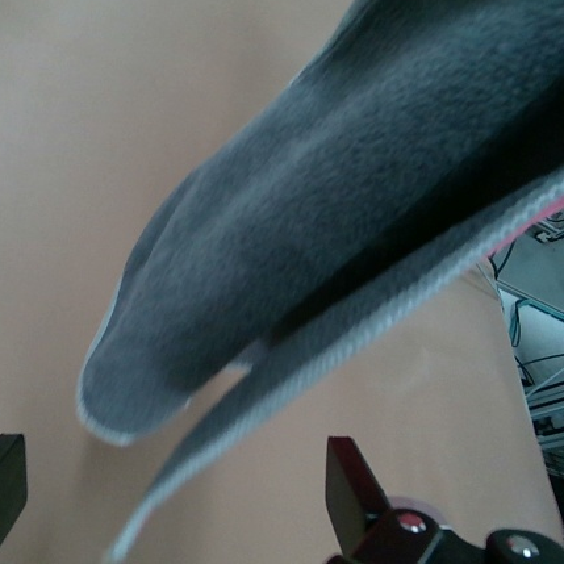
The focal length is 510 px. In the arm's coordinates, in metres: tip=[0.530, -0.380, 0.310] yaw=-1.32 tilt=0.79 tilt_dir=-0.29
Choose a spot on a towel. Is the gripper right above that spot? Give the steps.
Towel: at (462, 103)
Spot straight below the gripper: (178, 446)
Gap right in the image ≈ 0.023 m
Gap up in the image ≈ 0.057 m
Image right, in the arm's axes = (cos(yaw), sin(yaw)) = (cos(-1.32), sin(-1.32)) = (0.248, -0.969)
Image up, in the arm's axes = (-sin(yaw), cos(yaw)) = (0.969, 0.248)
Move = gap right × image right + gap up × image up = 0.023 × (0.248, -0.969) + 0.057 × (0.969, 0.248) = (0.061, -0.008) m
Goal = tip + move = (0.530, -0.380) + (0.061, -0.008) = (0.591, -0.388) m
Length of the move = √(0.061² + (-0.008)²) = 0.062 m
Lined up (within 0.02 m)? 0.062 ≥ 0.02, so no
